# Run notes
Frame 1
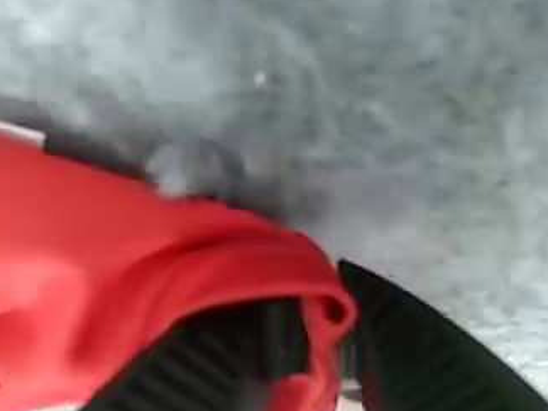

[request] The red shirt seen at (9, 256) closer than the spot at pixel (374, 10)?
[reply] No.
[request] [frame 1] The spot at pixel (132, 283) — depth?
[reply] 12.3 centimetres.
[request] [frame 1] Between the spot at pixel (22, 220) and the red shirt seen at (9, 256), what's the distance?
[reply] 0.5 centimetres.
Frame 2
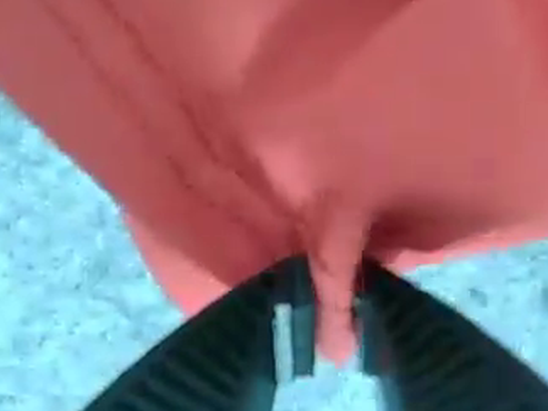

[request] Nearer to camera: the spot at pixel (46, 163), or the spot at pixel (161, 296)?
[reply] The spot at pixel (46, 163).
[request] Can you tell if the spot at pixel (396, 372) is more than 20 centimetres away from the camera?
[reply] No.
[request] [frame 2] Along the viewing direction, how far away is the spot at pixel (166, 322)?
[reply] 15.9 centimetres.
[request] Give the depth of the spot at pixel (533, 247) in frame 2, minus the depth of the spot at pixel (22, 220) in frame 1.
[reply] 4.5 centimetres.
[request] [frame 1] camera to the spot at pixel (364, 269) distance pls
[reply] 13.9 centimetres.
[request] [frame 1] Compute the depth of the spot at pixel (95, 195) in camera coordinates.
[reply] 11.7 centimetres.
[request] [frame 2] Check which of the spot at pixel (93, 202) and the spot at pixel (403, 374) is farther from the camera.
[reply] The spot at pixel (93, 202).
